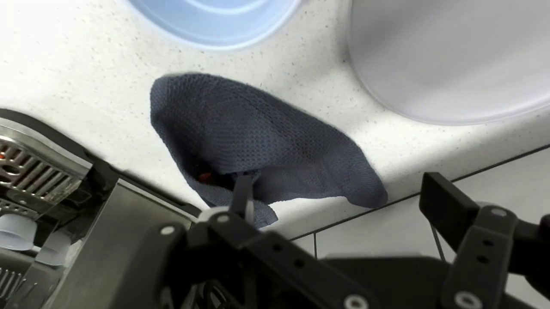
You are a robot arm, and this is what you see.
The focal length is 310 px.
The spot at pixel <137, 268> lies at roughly 3.5 in from the camera.
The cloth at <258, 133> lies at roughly 13.2 in from the camera.
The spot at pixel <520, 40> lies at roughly 10.9 in from the camera.
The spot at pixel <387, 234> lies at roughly 18.7 in from the camera.
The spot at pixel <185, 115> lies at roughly 13.2 in from the camera.
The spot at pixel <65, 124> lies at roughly 14.9 in from the camera.
